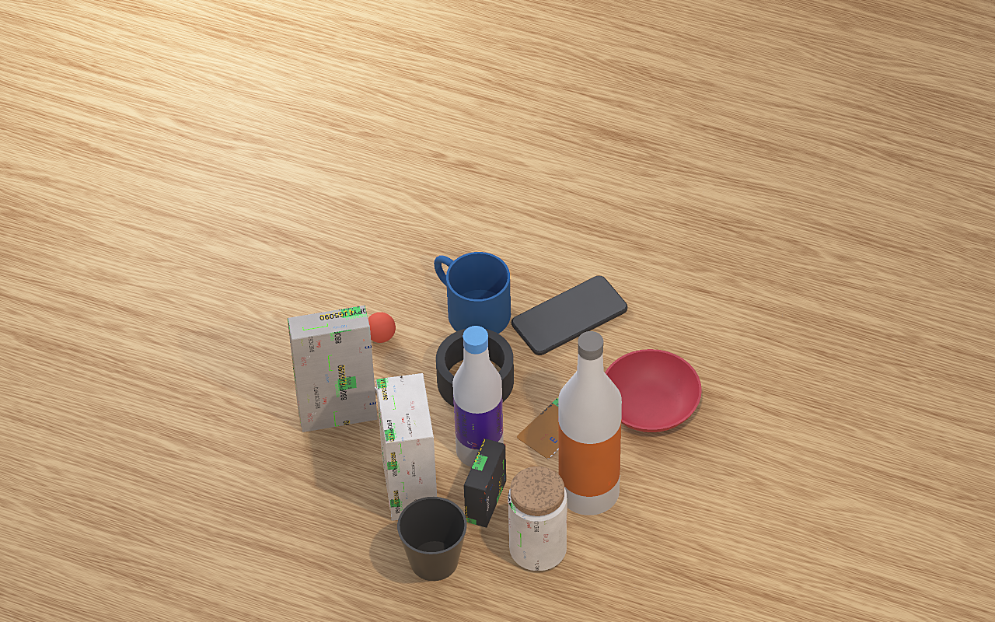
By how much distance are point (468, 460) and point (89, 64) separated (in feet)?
2.885

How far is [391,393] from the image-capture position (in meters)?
3.621

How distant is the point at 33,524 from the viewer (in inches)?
146.02

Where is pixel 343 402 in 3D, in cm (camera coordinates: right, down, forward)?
(-19.3, 11.5, 375.8)

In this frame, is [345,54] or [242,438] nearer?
[242,438]

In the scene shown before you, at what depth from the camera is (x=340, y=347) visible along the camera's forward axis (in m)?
3.671

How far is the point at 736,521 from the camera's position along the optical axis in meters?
3.693

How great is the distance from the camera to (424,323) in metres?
3.896

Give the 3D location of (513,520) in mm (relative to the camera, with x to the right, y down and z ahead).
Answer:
(19, 251, 3588)

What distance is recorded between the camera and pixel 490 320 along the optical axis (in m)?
3.853

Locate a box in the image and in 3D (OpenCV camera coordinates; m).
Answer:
(485, 483), at (-0.015, 0.209, 3.638)

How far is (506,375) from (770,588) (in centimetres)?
43.6

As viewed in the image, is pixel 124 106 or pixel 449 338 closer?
pixel 449 338

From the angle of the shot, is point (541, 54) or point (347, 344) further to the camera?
point (541, 54)

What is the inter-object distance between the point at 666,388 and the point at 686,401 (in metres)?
0.038

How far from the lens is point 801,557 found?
3.658 m

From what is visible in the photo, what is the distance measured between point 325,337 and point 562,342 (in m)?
0.363

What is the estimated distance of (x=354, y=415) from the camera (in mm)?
3783

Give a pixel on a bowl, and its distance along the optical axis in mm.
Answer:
(655, 389), 3817 mm
